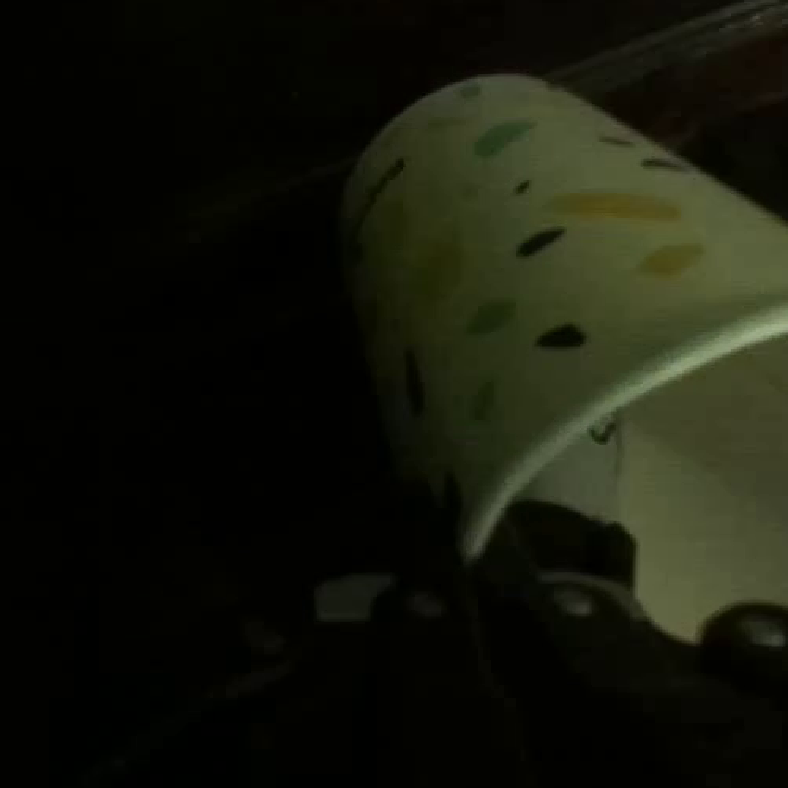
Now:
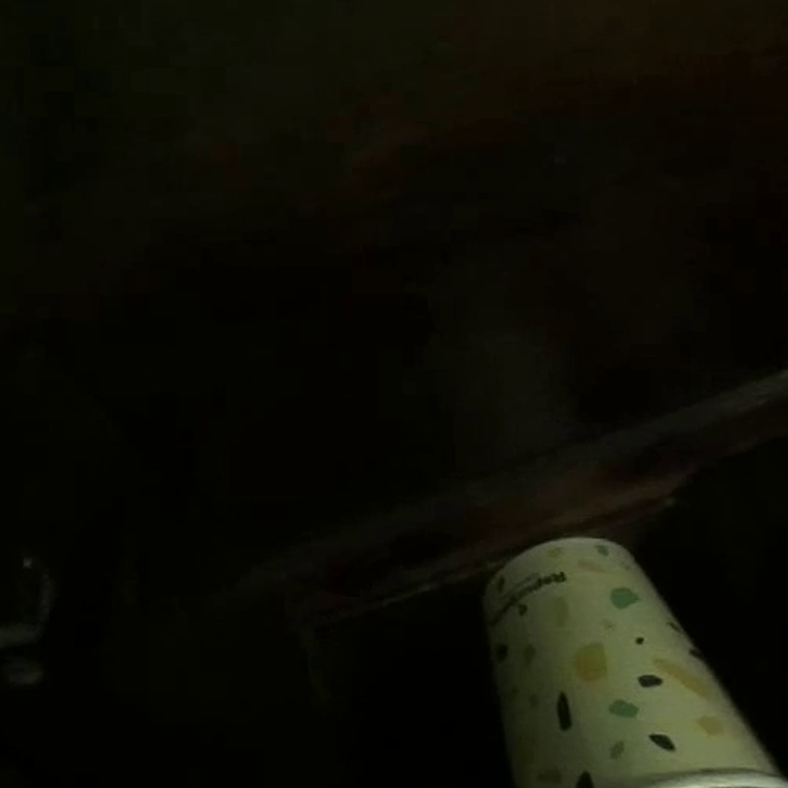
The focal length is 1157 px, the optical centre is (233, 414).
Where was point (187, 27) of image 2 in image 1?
out of view
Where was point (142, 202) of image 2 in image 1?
out of view
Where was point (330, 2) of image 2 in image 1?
out of view
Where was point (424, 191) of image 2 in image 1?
out of view
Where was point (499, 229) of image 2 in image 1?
out of view
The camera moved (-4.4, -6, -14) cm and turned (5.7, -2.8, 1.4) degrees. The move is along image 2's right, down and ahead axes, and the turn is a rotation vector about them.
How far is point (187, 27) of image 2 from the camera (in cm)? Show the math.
Same point in image 1: out of view, so can't triangulate
Estimated depth: about 29.0 cm
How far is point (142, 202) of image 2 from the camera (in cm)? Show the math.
Same point in image 1: out of view, so can't triangulate
Estimated depth: about 32.2 cm
